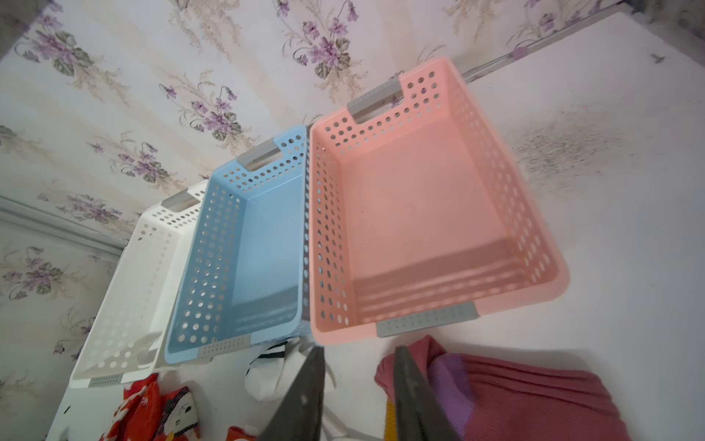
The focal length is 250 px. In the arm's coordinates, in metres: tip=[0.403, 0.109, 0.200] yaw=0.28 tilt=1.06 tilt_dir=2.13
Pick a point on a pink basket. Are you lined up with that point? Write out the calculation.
Pink basket: at (431, 245)
Spot straight below the gripper: (435, 369)
Gap right in the image ≈ 0.010 m
Gap up in the image ≈ 0.122 m
Image right, in the arm's axes = (cos(yaw), sin(yaw)) = (cos(0.28), sin(0.28)) = (0.961, 0.276)
Image up, in the arm's axes = (-sin(yaw), cos(yaw)) = (-0.276, 0.961)
Move = gap right × image right + gap up × image up = 0.010 × (0.961, 0.276) + 0.122 × (-0.276, 0.961) = (-0.024, 0.120) m
New position = tip + move = (0.403, 0.109) + (-0.024, 0.120) = (0.379, 0.229) m
Distance to move = √((-0.024)² + 0.120²) = 0.122 m
Lined up (within 0.02 m)? 0.122 ≥ 0.02, so no
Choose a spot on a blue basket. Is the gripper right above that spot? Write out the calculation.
Blue basket: at (241, 305)
Spot straight below the gripper: (435, 369)
Gap right in the image ≈ -0.295 m
Gap up in the image ≈ 0.084 m
Image right, in the arm's axes = (cos(yaw), sin(yaw)) = (cos(0.28), sin(0.28)) = (0.961, 0.276)
Image up, in the arm's axes = (-sin(yaw), cos(yaw)) = (-0.276, 0.961)
Move = gap right × image right + gap up × image up = -0.295 × (0.961, 0.276) + 0.084 × (-0.276, 0.961) = (-0.307, -0.001) m
New position = tip + move = (0.403, 0.109) + (-0.307, -0.001) = (0.096, 0.108) m
Distance to move = √((-0.307)² + (-0.001)²) = 0.307 m
Lined up (within 0.02 m)? 0.307 ≥ 0.02, so no
